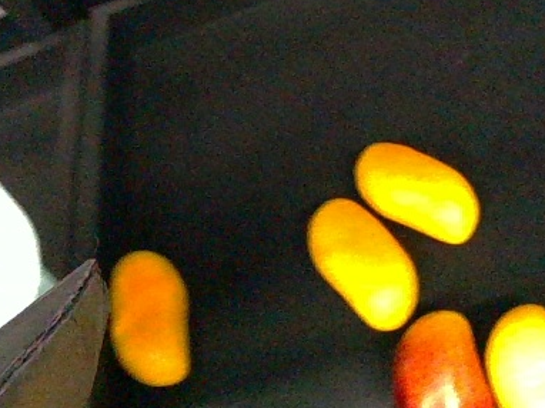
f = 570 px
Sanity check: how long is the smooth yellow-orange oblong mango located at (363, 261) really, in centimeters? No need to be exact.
11 cm
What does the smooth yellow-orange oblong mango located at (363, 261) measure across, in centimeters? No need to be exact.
6 cm
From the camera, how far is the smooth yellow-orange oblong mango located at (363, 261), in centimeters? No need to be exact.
45 cm
